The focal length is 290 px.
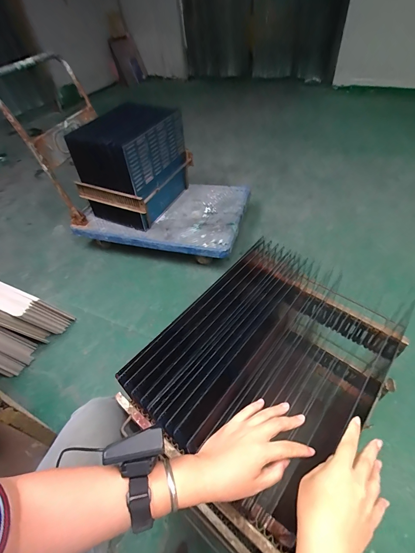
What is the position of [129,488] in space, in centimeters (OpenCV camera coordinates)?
(-8.7, 23.8, 32.3)

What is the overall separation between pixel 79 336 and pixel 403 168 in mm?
2163

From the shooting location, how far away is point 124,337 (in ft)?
3.990

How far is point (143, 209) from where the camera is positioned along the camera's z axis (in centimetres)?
133.5

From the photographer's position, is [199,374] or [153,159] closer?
[199,374]

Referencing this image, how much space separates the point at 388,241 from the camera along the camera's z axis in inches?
58.19

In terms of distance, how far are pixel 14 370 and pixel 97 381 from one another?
32.1 cm

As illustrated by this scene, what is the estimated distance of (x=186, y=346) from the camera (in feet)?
1.675

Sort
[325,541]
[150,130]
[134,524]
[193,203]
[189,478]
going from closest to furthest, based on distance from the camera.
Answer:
[325,541], [134,524], [189,478], [150,130], [193,203]

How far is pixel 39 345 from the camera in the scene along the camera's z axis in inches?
47.09

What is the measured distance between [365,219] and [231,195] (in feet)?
2.479

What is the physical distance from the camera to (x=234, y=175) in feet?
6.631

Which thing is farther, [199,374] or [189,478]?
[199,374]

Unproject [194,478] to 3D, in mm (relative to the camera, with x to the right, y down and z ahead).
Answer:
(-16, 243, 345)

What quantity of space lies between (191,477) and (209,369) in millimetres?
163

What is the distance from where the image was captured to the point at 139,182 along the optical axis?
1272 millimetres

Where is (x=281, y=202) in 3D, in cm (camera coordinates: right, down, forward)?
(46.0, -46.0, 178.2)

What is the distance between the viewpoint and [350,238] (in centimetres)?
153.9

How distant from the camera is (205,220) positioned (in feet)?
4.840

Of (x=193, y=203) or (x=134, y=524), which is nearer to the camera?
(x=134, y=524)

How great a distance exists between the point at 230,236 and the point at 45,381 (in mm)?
964

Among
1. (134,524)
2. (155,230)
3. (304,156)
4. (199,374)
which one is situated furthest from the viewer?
(304,156)

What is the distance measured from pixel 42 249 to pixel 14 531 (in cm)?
160.6
